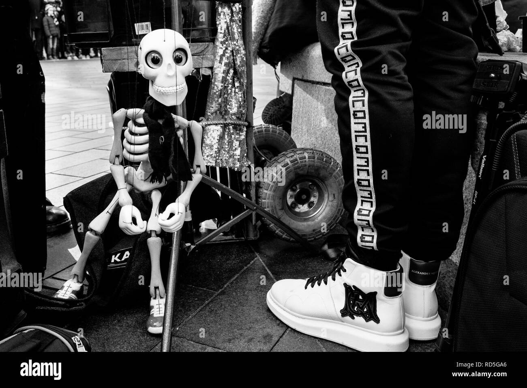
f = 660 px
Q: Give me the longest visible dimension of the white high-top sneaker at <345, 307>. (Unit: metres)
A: 0.31 metres
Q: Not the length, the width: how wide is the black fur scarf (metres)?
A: 0.07 metres
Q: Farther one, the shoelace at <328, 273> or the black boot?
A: the black boot
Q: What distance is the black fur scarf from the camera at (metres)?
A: 1.40 metres
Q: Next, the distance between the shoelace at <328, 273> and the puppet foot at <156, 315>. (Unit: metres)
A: 0.41 metres
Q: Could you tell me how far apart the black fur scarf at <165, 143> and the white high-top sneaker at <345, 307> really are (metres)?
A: 0.55 metres
